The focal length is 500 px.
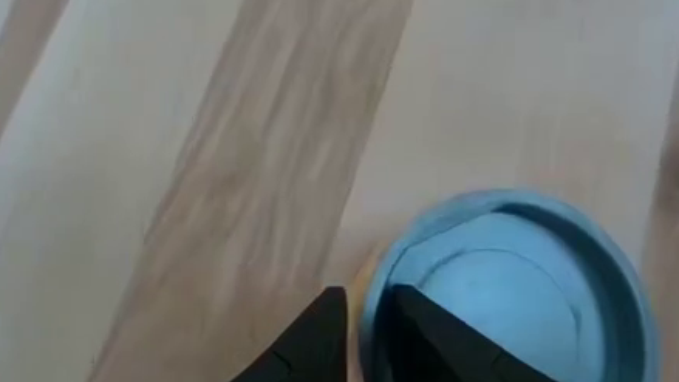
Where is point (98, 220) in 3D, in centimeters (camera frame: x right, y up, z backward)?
(-6.2, -0.8, -12.6)

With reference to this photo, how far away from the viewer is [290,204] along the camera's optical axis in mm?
134

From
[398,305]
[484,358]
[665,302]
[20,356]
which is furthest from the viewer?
[665,302]

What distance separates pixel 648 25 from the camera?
16.2 cm

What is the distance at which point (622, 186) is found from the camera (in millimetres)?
149

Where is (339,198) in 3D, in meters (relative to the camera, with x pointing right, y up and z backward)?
(0.000, -0.002, -0.136)

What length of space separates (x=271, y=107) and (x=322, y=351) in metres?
0.083

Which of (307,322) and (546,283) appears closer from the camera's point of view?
(307,322)

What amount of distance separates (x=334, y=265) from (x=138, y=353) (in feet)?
0.177

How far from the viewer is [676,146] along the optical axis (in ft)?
0.506

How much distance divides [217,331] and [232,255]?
0.020 m

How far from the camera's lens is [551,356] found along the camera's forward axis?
4.34 inches

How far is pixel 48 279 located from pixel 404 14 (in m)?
0.121

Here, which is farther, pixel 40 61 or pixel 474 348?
pixel 40 61

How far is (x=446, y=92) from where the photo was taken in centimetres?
14.7

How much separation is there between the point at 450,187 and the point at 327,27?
0.190 feet

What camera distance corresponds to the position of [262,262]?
0.424ft

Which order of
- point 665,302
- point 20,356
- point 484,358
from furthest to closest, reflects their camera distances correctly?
point 665,302 > point 20,356 > point 484,358

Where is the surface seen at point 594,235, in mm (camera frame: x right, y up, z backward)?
(57, -10, -114)

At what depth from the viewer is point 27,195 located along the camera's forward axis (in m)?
0.124

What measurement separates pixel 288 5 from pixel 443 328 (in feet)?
0.343

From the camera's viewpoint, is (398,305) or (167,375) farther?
(167,375)

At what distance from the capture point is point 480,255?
11.4 cm
